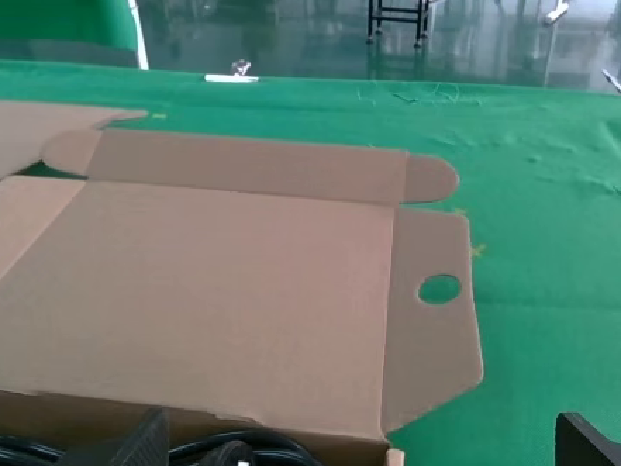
Tell me the distance from the viewpoint to point (413, 445).
A. 31 cm
B. 19 cm
A. 31 cm
How far is it from point (123, 135) over to point (30, 172)?
A. 13 cm
B. 35 cm
C. 22 cm
D. 8 cm
D. 8 cm
Now find how far point (423, 137) is from point (413, 445).
A. 37 cm
B. 23 cm
C. 93 cm
D. 59 cm
A. 37 cm
